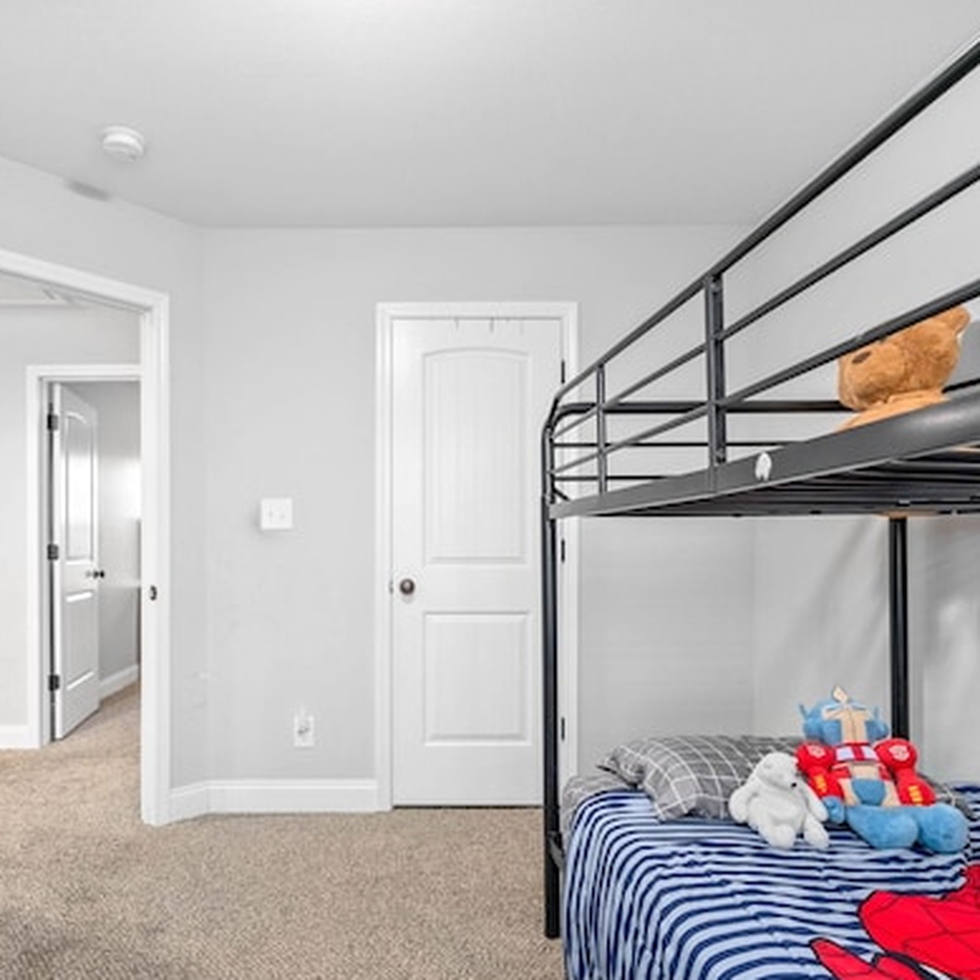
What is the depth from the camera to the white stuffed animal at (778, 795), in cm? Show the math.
Opposite edges: (728, 810), (827, 810)
Real size across the line of sight ≈ 20.4 cm
Size in the image = 827 − 728 = 99 px
Focal length ≈ 810 px
Depth = focal length × real size ÷ size in the image = 810 × 20.4 ÷ 99 = 166.9 cm
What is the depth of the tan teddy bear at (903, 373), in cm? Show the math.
Opposite edges: (837, 378), (970, 322)
Real size across the line of sight ≈ 25.2 cm
Size in the image = √((970 − 837)² + (378 − 322)²) = 144 px
Depth = focal length × real size ÷ size in the image = 810 × 25.2 ÷ 144 = 141.8 cm
